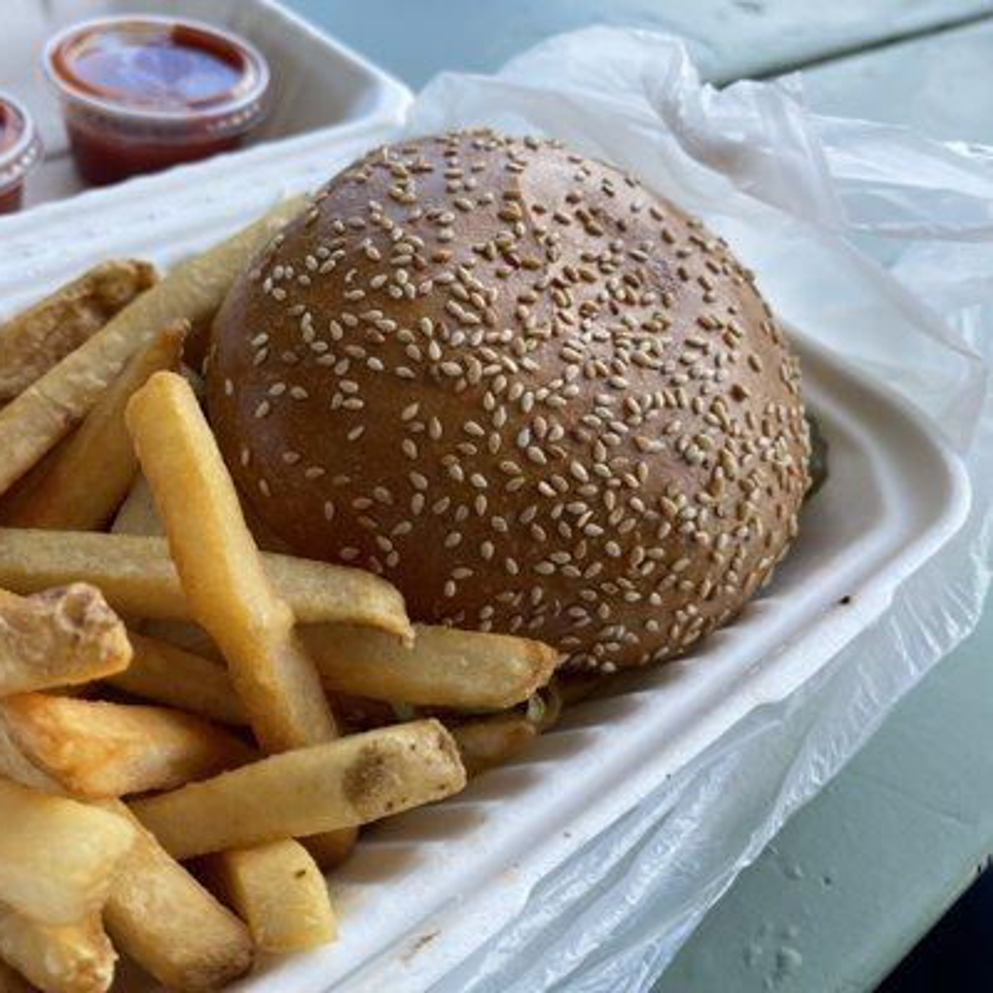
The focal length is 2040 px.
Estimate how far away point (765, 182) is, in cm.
41.2
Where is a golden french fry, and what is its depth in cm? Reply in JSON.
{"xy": [227, 577], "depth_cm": 32.8}
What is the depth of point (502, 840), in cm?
33.4
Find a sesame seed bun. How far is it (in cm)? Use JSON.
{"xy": [515, 400], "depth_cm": 35.3}
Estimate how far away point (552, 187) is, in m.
0.38
